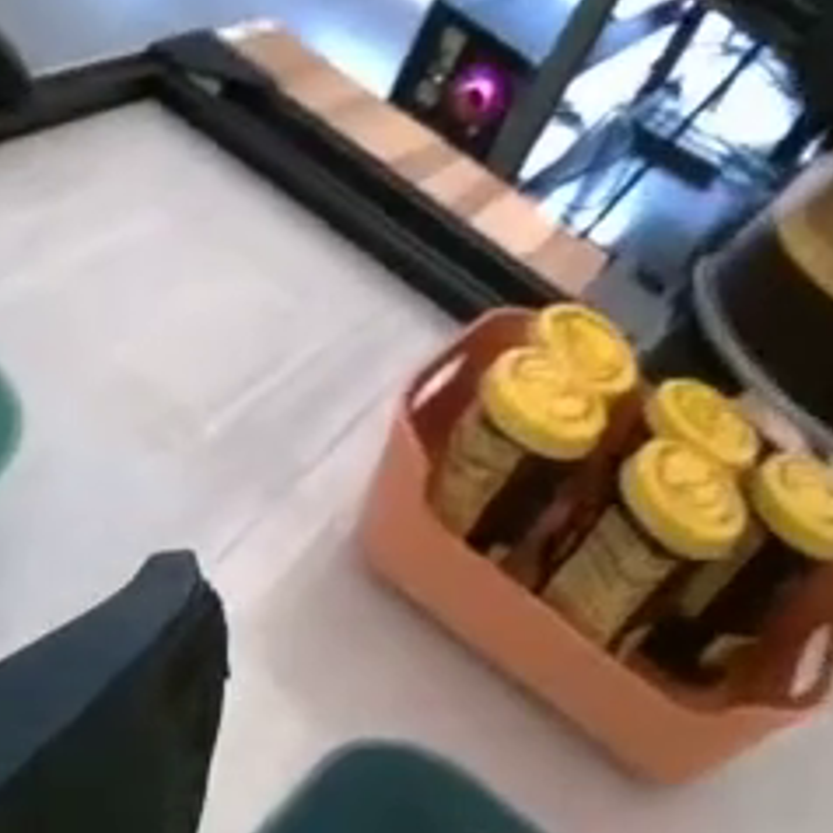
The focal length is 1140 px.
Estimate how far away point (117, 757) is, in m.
0.079
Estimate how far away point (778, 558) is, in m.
0.469
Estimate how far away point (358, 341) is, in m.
0.596
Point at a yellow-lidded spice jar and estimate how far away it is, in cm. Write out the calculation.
Pixel: (670, 526)
Edge pixels: (568, 616), (717, 467)
Apparent size = √((717 - 568)² + (616 - 467)²) = 211 px
Physical size ≈ 8.3 cm
Distance from the camera = focal length × physical size / apparent size = 1140 × 8.3 / 211 = 44.8 cm
